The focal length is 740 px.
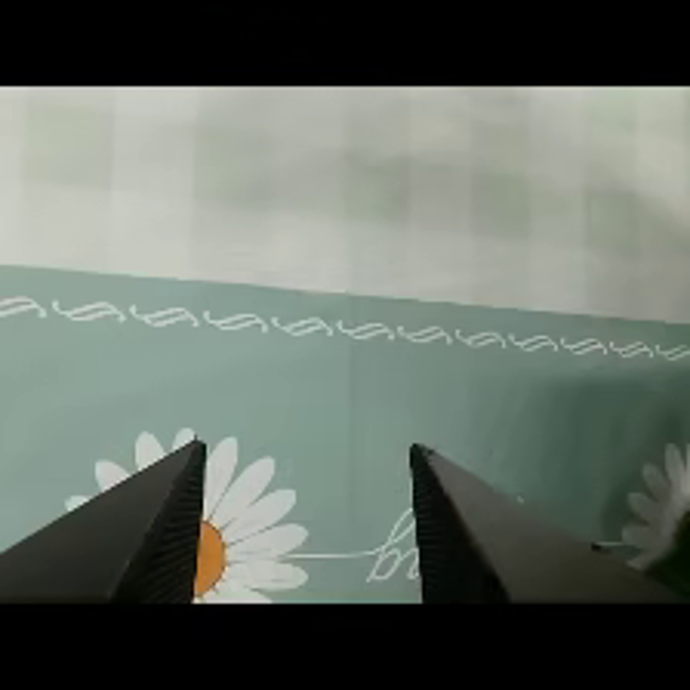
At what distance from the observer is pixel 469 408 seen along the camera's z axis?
404 mm

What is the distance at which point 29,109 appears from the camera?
0.34 m

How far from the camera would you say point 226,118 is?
37.1 cm

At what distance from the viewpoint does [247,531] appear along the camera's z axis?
1.162 feet

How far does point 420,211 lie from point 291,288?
8.8 centimetres

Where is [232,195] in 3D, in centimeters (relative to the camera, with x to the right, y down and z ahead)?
(-4.4, -8.1, 36.9)

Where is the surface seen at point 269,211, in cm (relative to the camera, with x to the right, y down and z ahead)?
(-2.6, -7.4, 37.5)

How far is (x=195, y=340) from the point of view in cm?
35.5

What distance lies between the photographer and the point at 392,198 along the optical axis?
0.40 metres

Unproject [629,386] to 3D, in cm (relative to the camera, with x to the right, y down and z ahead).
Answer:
(18.5, 1.8, 44.3)

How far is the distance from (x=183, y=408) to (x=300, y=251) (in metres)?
0.10

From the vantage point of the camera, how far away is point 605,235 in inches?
17.60

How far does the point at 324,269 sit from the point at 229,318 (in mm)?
57

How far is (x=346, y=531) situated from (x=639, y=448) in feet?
0.63

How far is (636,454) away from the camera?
1.445 feet

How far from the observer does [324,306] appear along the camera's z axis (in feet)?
1.25

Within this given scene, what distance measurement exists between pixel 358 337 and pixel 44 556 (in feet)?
1.03

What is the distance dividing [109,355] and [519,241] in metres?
0.24
